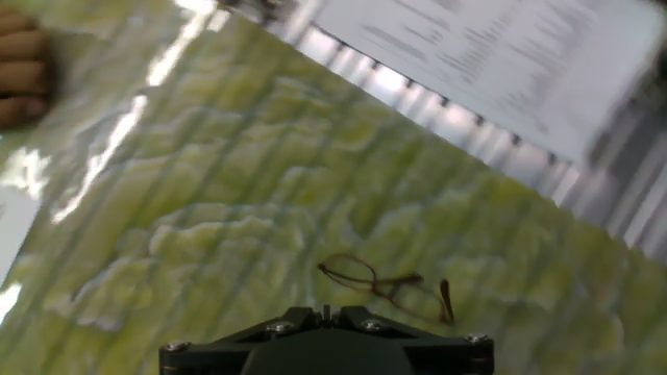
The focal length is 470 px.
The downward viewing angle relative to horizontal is 86°.
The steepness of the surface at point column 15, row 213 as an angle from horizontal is 1°.
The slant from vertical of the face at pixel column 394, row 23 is 88°.
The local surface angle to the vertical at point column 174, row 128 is 90°.
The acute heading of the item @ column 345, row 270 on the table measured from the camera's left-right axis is 14°.
